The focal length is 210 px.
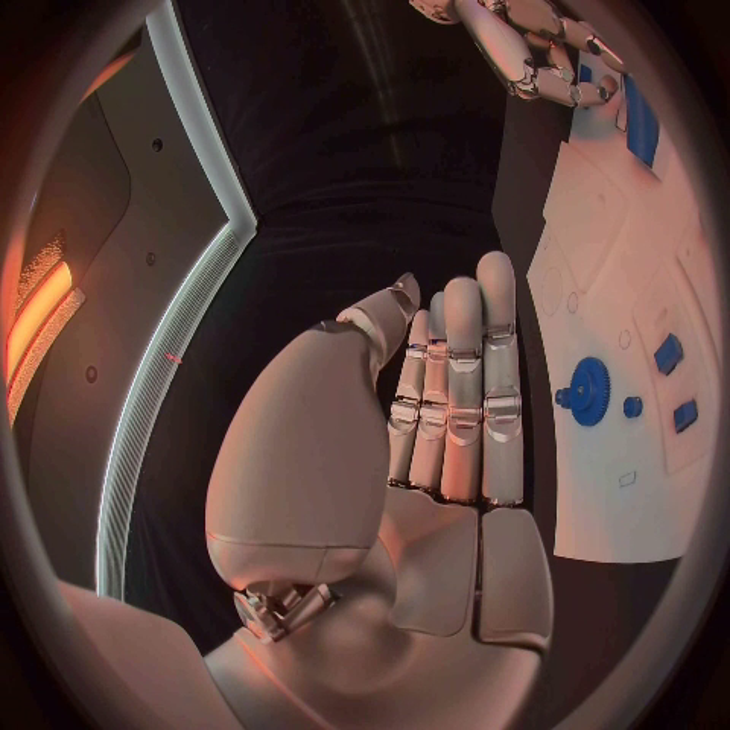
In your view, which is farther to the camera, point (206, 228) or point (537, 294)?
point (206, 228)

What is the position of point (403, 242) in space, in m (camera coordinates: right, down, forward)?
(0.160, -0.435, 0.850)

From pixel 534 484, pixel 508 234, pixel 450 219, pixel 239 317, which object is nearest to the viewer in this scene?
pixel 534 484

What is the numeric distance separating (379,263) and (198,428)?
1.207 meters

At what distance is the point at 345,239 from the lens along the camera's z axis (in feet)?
3.174

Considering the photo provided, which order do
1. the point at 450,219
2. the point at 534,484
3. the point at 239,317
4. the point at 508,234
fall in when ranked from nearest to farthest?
the point at 534,484, the point at 508,234, the point at 450,219, the point at 239,317

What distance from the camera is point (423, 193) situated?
822 millimetres

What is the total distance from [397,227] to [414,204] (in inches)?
5.14

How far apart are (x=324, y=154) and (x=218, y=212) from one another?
33.46 inches

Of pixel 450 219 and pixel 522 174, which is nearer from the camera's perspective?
pixel 522 174

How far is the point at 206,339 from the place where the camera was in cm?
113.1

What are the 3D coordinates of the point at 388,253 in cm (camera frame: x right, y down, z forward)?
(9.2, -39.5, 86.1)

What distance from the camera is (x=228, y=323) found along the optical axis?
1.108 m

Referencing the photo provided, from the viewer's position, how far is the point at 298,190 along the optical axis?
3.480ft

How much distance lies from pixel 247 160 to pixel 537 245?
1.683 m

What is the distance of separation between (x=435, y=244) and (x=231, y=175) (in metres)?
1.463

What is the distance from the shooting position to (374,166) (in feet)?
2.724

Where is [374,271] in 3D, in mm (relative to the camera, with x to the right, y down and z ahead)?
(31, -324, 860)

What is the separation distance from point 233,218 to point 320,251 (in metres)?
0.821

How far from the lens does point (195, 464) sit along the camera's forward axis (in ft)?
2.386

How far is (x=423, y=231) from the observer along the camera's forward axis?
32.71 inches

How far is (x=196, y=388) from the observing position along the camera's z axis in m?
1.031

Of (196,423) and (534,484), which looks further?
(196,423)
